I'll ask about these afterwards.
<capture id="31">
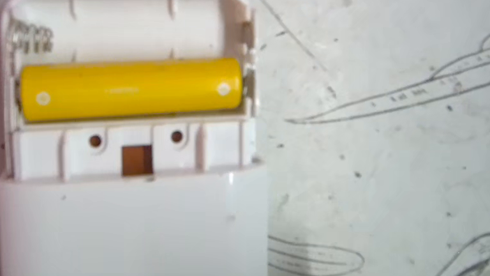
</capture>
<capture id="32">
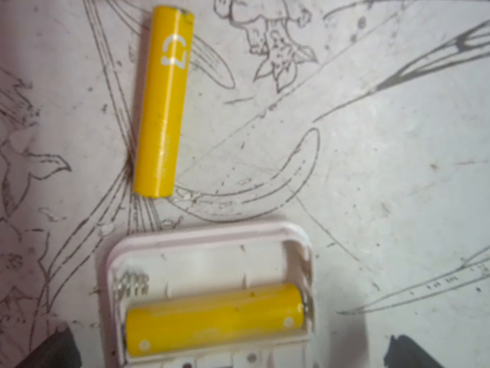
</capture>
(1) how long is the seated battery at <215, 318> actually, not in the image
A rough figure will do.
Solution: roughly 0.04 meters
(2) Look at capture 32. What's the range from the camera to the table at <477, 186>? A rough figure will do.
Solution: roughly 0.10 meters
